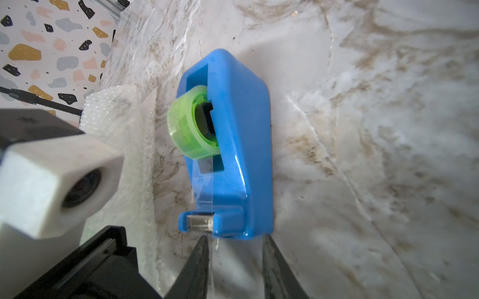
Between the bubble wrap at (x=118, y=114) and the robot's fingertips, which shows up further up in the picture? The bubble wrap at (x=118, y=114)
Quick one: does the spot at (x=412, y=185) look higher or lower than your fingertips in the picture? Higher
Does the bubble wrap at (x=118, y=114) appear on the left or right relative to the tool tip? Left
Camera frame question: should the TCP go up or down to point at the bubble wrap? Up
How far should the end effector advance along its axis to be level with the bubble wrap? Approx. 15.4 cm
